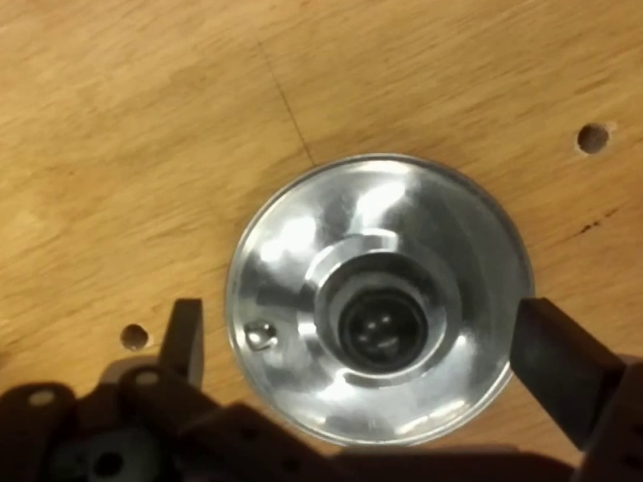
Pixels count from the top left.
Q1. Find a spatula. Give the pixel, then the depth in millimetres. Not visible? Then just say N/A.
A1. N/A

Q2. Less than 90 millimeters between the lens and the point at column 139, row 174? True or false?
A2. false

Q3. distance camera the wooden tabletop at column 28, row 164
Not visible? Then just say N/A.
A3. The image puts the wooden tabletop at column 28, row 164 at a depth of 180 millimeters.

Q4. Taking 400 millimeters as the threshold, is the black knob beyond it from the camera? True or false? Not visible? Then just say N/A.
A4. false

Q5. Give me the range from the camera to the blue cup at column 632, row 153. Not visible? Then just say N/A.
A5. N/A

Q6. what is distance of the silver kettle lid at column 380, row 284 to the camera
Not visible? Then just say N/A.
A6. Measured from the camera, the silver kettle lid at column 380, row 284 is 166 millimeters away.

